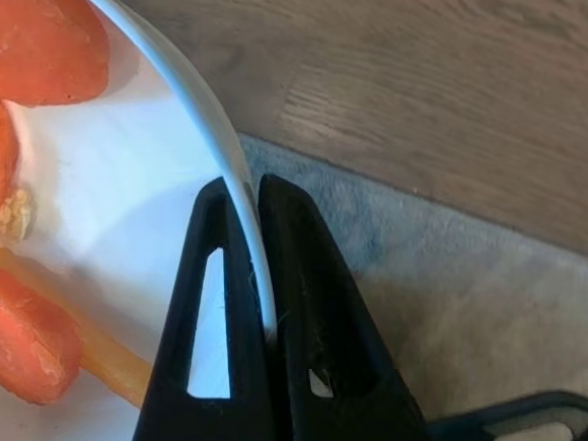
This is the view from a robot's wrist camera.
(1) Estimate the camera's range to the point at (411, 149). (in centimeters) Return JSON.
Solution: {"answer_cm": 73.0}
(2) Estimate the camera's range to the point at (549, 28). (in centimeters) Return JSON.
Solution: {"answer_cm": 67.4}
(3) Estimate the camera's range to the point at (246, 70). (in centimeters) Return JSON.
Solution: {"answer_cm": 67.5}
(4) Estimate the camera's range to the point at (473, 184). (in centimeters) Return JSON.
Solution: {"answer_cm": 75.4}
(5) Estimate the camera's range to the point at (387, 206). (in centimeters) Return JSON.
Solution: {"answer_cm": 75.9}
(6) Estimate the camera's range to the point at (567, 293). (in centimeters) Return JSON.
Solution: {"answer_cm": 83.1}
